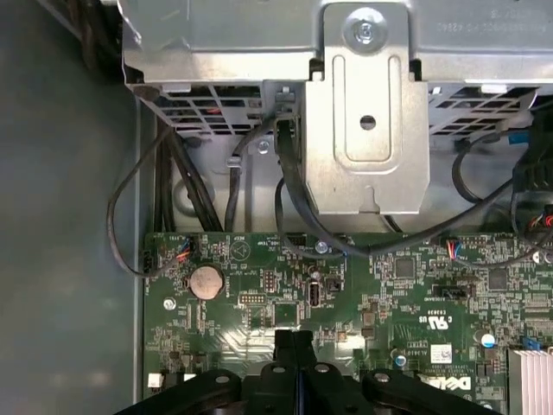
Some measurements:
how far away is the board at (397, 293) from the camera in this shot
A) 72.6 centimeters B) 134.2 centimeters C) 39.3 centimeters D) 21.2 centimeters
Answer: D
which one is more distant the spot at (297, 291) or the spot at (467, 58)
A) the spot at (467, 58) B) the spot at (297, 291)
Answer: B
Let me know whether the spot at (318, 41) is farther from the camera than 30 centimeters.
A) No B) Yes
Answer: A
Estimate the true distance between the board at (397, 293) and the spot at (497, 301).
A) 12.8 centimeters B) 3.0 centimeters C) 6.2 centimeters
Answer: C
